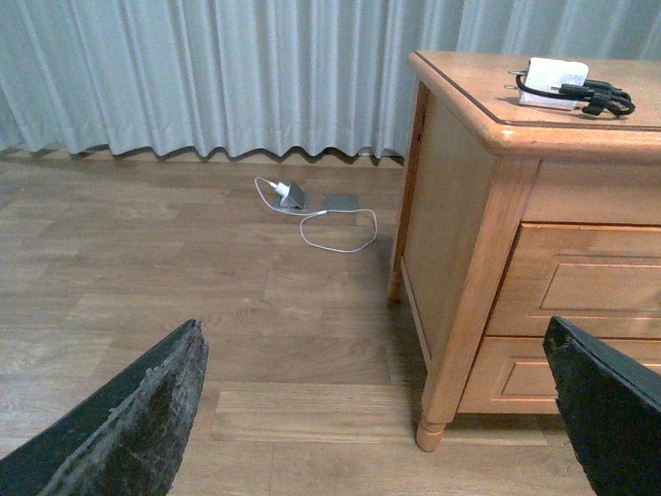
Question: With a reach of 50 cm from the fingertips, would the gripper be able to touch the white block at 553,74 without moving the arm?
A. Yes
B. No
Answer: A

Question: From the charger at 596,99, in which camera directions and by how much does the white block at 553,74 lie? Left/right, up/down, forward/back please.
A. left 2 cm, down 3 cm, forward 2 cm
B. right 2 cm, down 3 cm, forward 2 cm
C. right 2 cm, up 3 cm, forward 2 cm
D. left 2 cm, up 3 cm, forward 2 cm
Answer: D

